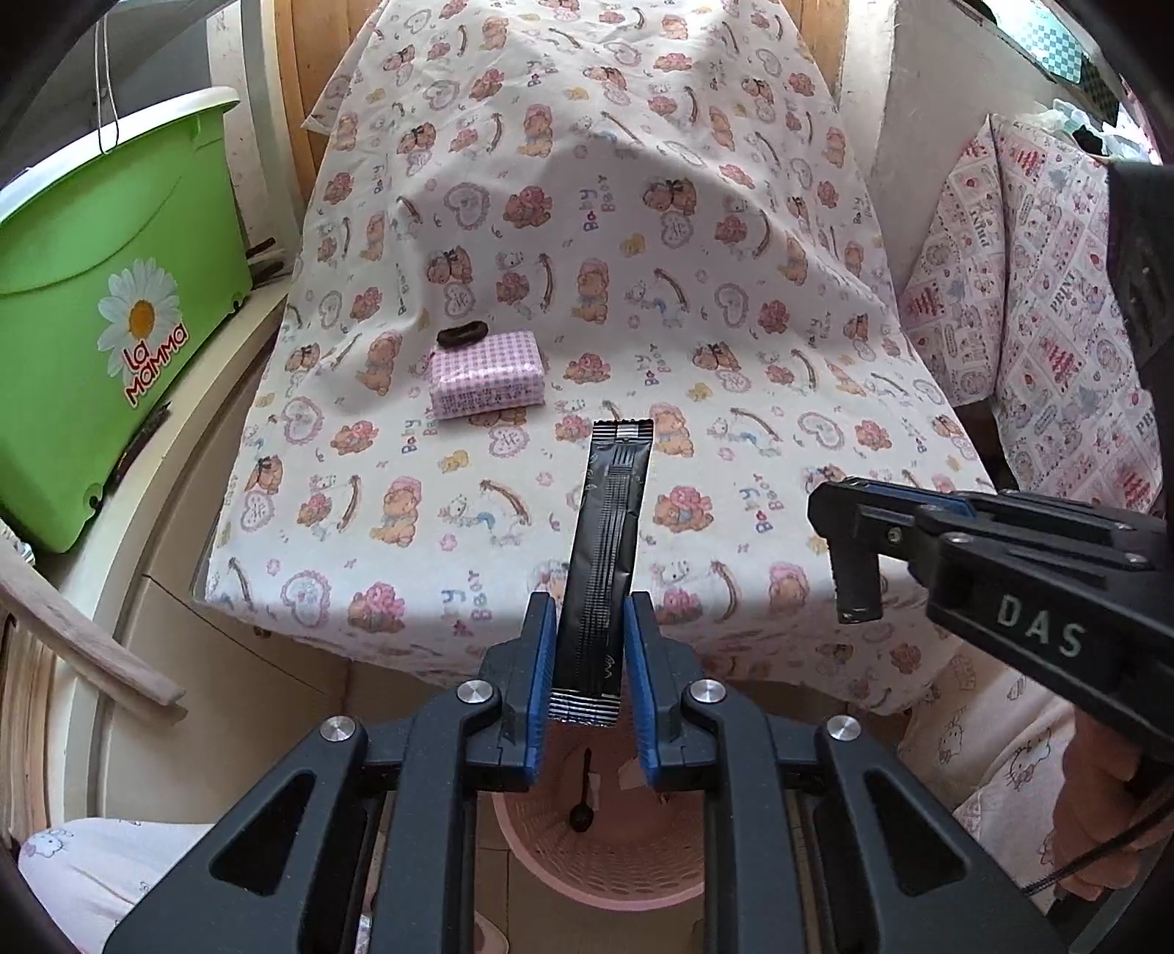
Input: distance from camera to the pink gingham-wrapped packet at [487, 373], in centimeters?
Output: 27.0 centimeters
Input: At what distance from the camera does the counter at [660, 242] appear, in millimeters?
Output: 287 millimeters
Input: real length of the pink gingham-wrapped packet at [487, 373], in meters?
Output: 0.071 meters
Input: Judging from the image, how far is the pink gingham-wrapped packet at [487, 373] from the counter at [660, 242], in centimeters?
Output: 15.7 centimeters
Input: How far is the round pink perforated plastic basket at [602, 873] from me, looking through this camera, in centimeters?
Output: 31.7 centimeters
